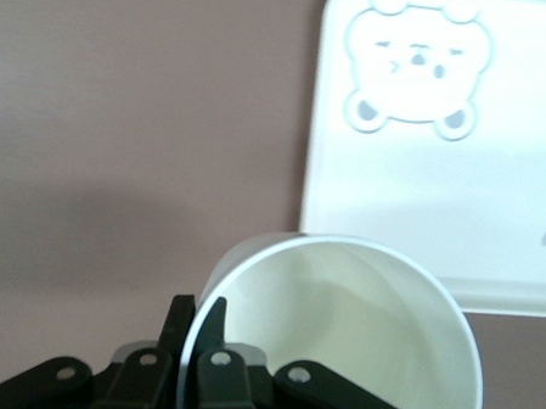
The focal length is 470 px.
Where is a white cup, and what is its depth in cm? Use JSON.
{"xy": [339, 302], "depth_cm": 19.5}
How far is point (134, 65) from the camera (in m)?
0.304
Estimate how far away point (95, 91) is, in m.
0.304
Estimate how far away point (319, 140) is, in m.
0.313
